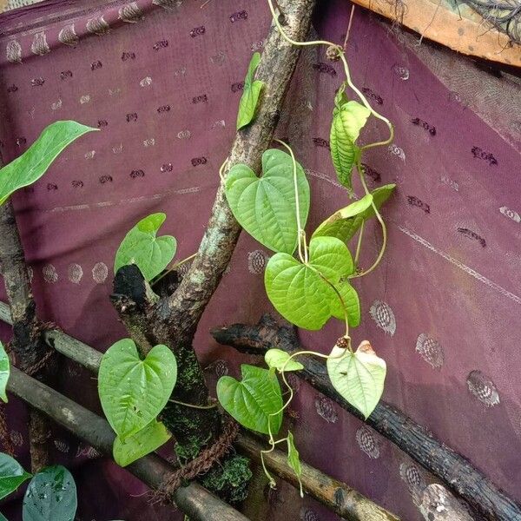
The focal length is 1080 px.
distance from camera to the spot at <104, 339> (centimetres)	134.3
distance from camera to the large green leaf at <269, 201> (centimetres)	103.2
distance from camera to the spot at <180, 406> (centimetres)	115.3
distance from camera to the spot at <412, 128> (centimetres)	99.6
